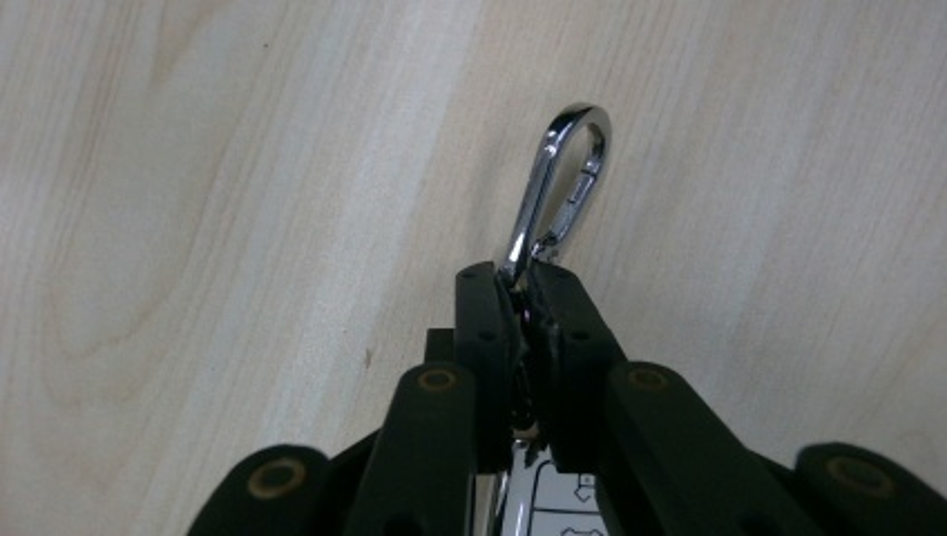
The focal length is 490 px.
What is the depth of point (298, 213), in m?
0.115
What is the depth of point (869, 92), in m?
0.108
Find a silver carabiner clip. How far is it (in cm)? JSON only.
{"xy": [584, 117], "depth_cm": 9.5}
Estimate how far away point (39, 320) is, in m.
0.118
